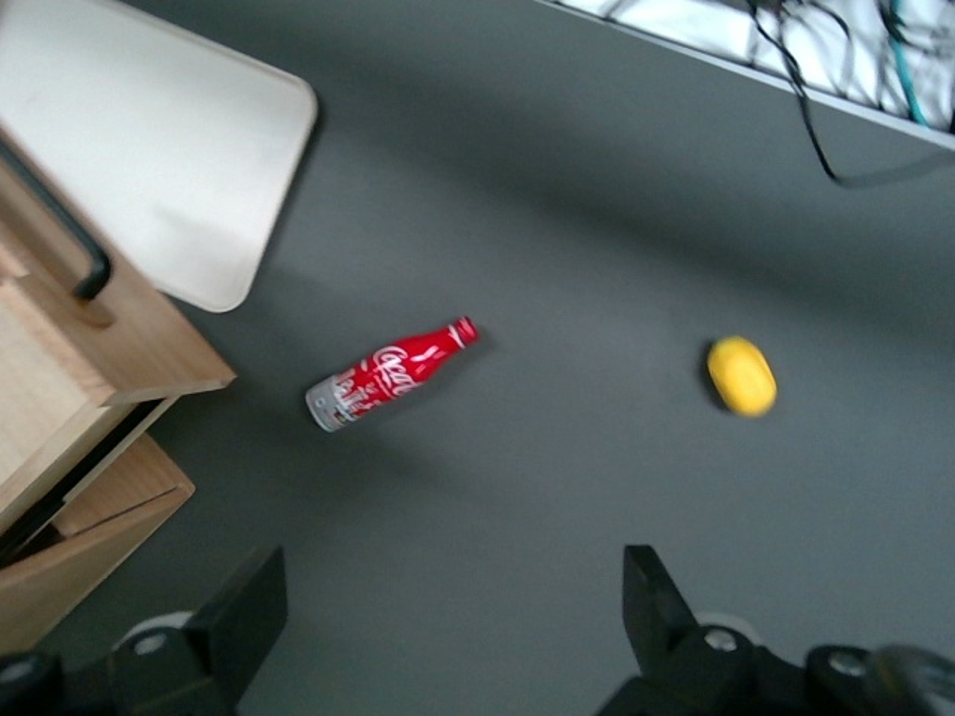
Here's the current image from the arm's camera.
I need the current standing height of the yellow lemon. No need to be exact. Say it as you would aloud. four centimetres
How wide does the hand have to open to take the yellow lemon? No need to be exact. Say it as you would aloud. six centimetres
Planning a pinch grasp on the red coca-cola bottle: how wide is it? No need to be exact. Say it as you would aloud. five centimetres
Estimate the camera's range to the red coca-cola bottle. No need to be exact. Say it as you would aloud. fifty-nine centimetres
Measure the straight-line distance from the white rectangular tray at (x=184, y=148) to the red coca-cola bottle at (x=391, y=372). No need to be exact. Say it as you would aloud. thirty-five centimetres
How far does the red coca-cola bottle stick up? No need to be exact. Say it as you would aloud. five centimetres
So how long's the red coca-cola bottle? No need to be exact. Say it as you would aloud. twenty centimetres
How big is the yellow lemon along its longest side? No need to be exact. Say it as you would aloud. nine centimetres
